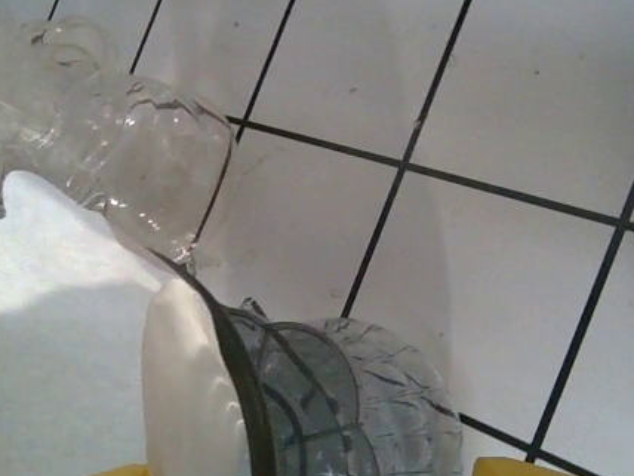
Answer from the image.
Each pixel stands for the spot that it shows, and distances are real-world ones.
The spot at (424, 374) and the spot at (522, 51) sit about 6.1 inches from each other.
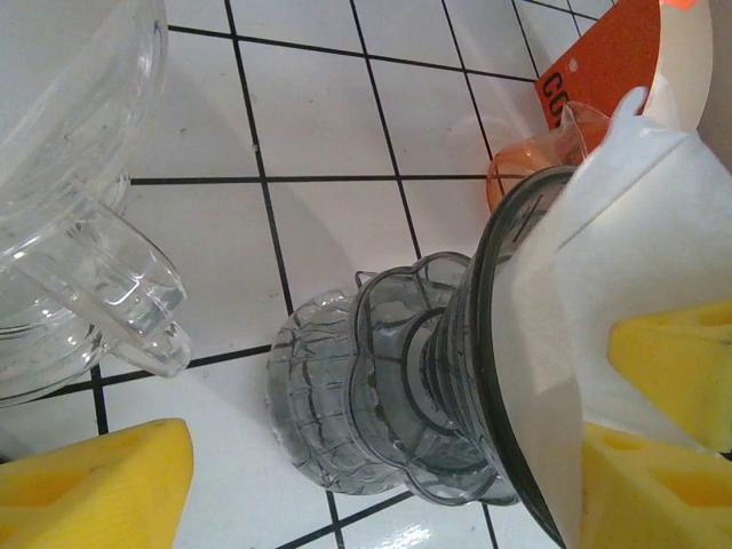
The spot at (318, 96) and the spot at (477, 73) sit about 6.6 inches from each other.
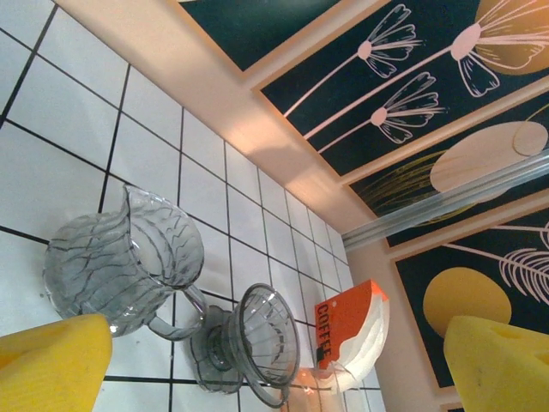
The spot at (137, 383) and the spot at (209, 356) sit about 3.3 inches from each other.
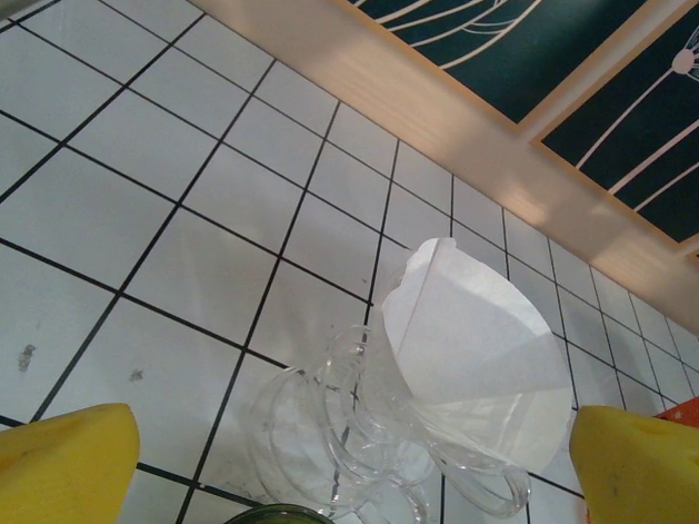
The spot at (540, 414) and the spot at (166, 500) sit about 8.7 inches from each other.
